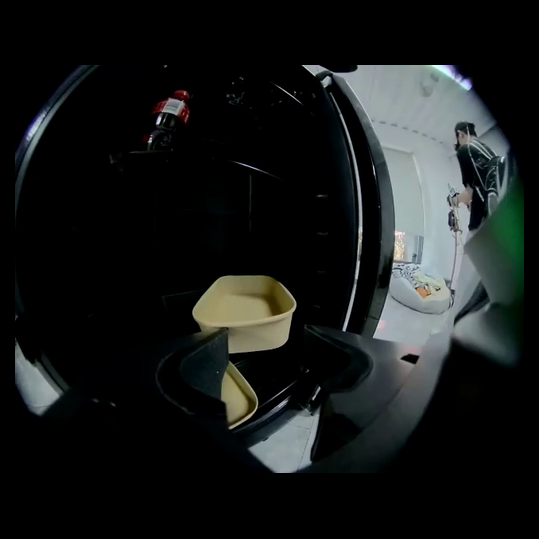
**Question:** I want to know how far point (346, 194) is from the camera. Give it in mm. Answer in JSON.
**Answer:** {"value_mm": 132}

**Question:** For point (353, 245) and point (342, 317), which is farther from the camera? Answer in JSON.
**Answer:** {"value": "point (342, 317)"}

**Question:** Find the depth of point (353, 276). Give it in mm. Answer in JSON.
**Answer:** {"value_mm": 150}

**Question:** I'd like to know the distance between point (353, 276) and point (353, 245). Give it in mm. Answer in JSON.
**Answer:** {"value_mm": 45}

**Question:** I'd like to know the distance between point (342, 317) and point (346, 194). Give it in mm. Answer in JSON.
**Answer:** {"value_mm": 180}

